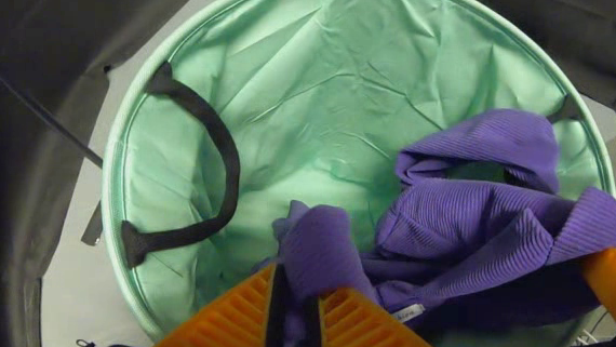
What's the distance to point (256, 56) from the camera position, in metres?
Around 0.256 metres.
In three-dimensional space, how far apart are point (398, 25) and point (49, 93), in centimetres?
Approximately 61.6 centimetres.
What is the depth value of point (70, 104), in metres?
It's about 0.547 metres away.
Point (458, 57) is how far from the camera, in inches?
The camera is 11.6 inches from point (458, 57).
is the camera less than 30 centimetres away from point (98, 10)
No.
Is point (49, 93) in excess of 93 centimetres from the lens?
No.
